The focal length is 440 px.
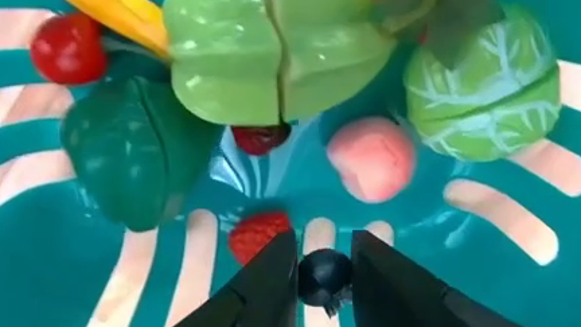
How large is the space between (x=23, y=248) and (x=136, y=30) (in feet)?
0.31

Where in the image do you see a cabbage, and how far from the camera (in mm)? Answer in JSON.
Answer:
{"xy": [483, 73], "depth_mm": 132}

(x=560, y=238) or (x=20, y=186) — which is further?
(x=20, y=186)

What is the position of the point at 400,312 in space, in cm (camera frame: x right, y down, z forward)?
(1.8, 2.4, 6.9)

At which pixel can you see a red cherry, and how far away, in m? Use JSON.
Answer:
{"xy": [67, 49], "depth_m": 0.151}

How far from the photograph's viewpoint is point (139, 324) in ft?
0.60

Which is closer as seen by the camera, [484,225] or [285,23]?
[285,23]

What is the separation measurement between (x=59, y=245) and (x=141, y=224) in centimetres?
5.4

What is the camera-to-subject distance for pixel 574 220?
0.14 meters

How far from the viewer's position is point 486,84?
0.13 metres

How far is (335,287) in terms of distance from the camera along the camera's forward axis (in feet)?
0.34

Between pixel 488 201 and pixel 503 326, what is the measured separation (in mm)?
127

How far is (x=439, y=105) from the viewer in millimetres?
141

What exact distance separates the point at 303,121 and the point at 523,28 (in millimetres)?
84

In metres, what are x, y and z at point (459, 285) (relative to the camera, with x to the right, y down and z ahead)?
(0.068, 0.049, 0.173)

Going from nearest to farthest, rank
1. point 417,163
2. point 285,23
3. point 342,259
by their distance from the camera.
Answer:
point 342,259
point 285,23
point 417,163

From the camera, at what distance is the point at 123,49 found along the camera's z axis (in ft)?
0.52

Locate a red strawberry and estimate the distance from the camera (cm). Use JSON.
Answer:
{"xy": [258, 233], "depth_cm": 18.3}

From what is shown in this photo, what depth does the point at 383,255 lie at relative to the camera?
8.9cm

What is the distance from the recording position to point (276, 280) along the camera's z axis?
7.6 cm
